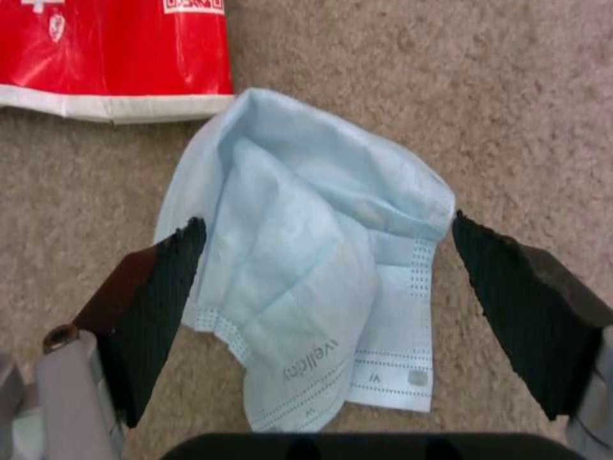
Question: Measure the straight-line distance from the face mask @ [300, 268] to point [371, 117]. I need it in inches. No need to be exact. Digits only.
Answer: 3

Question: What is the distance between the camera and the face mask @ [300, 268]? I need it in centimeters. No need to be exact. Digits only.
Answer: 12

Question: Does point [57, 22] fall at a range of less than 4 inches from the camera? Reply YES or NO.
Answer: NO.

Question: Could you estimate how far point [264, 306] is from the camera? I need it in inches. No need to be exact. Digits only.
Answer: 5

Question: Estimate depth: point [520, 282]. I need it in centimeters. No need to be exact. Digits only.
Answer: 9

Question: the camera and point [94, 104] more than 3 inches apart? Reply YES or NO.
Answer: YES.

